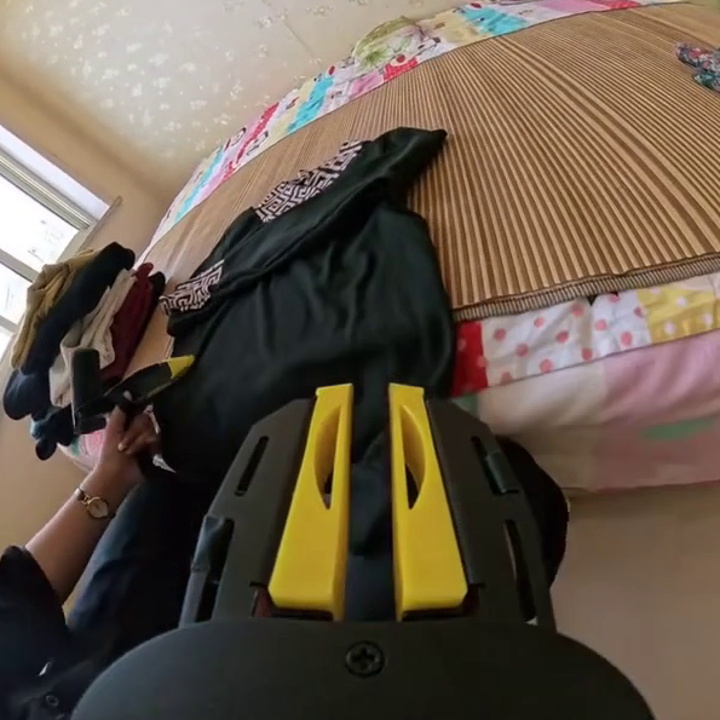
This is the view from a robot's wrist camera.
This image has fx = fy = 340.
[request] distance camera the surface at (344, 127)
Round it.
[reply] Around 67 cm.
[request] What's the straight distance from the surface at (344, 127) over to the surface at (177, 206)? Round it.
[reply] Around 112 cm.
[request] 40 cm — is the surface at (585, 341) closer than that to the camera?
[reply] Yes.
